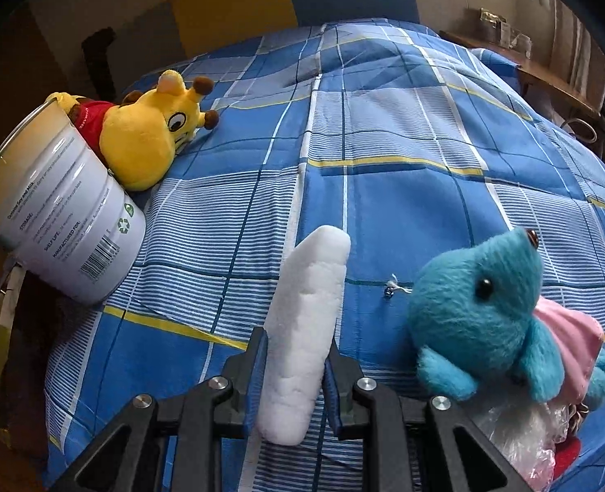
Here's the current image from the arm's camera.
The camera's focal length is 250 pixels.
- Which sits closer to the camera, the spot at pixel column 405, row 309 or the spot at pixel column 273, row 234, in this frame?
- The spot at pixel column 405, row 309
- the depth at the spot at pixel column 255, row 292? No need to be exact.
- 155 mm
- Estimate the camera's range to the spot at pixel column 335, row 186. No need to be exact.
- 194 mm
